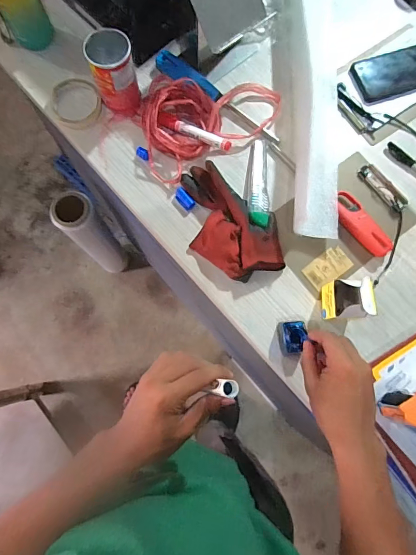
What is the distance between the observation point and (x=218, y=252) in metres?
0.542

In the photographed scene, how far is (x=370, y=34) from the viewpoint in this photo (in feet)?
2.154

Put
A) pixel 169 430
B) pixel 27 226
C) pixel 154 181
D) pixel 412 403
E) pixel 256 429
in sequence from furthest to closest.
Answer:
pixel 27 226, pixel 256 429, pixel 154 181, pixel 412 403, pixel 169 430

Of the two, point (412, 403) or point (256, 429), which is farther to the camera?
point (256, 429)

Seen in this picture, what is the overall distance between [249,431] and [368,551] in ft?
3.403

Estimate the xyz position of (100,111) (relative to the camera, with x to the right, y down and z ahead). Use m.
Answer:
(-0.191, -0.295, 0.627)

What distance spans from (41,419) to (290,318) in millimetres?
1087

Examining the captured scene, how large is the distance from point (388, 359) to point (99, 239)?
1.065 metres

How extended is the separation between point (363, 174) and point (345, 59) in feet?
0.724

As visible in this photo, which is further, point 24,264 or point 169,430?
point 24,264

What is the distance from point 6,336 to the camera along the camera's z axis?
1.429 metres

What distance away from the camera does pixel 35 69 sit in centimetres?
63.4

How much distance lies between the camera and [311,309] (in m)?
0.547

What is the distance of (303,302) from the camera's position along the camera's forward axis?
1.805ft

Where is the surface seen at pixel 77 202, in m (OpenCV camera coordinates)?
(-0.360, -0.206, 0.971)

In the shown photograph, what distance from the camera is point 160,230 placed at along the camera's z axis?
570mm

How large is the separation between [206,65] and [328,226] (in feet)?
1.165

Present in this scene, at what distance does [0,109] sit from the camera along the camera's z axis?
160.0 cm

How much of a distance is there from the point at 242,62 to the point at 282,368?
54.0cm

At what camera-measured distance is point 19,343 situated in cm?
142.6

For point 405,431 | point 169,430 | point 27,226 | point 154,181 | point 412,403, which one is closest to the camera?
point 169,430

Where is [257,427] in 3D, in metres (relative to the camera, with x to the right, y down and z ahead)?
(0.190, 0.572, 1.349)

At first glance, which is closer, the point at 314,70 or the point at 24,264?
the point at 314,70
